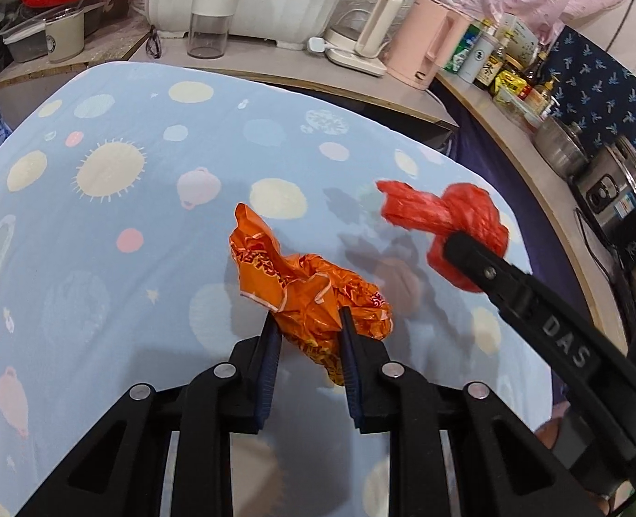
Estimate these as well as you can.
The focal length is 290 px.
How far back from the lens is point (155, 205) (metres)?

0.180

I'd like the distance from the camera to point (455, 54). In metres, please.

0.597

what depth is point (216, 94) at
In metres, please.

0.265

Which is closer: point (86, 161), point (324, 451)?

point (324, 451)

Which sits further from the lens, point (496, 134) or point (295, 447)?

point (496, 134)

